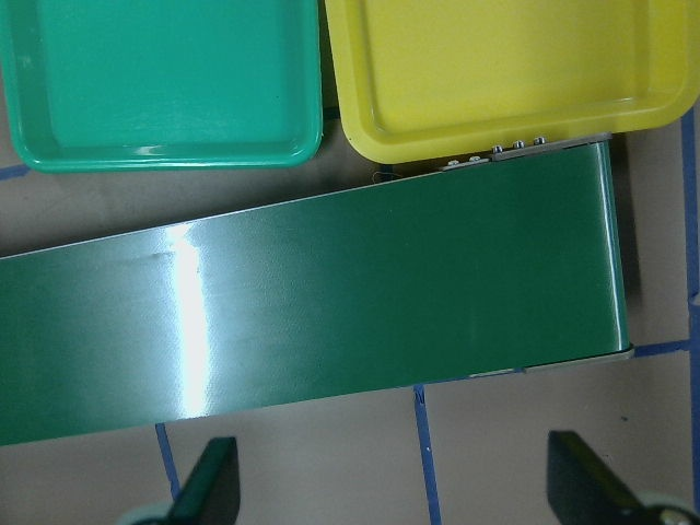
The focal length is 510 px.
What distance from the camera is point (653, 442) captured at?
0.45 metres

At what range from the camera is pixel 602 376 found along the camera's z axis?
1.448 feet

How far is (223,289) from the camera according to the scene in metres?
0.38

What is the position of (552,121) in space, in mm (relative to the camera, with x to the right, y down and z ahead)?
(150, -105, 381)

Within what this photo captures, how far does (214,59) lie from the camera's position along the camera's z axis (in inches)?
16.15

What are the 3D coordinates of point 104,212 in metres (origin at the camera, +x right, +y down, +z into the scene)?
(-0.216, -0.043, 0.443)

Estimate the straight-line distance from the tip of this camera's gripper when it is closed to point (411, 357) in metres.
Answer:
0.22

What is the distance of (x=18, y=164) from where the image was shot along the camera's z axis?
439 mm

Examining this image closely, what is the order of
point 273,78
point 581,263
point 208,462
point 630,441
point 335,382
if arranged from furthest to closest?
point 630,441, point 273,78, point 335,382, point 581,263, point 208,462

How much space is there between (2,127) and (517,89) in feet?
1.42

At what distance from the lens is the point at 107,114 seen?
424mm

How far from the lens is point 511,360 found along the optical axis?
1.213ft

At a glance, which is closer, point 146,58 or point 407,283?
point 407,283

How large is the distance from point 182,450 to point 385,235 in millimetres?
294

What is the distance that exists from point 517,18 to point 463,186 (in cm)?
15.0

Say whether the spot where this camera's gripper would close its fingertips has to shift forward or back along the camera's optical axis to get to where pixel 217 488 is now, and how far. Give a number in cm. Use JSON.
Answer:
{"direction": "back", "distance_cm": 3.7}

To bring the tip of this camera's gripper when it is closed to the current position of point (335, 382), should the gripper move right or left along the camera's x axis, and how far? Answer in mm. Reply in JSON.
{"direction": "left", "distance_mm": 25}

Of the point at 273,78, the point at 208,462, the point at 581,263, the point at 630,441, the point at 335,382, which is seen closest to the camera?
the point at 208,462

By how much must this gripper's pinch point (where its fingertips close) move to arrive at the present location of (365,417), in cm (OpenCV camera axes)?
(0.1, 8.3, 30.2)

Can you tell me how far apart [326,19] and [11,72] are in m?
0.25

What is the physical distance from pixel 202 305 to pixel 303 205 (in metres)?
0.11

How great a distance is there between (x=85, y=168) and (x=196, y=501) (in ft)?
1.23

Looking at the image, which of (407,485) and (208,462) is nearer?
(208,462)

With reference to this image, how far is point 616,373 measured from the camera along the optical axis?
17.34 inches

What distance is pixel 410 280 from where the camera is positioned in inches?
14.42

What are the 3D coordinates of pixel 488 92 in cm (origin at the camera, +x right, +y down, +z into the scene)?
(10.8, -13.5, 40.2)

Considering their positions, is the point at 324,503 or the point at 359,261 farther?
the point at 324,503
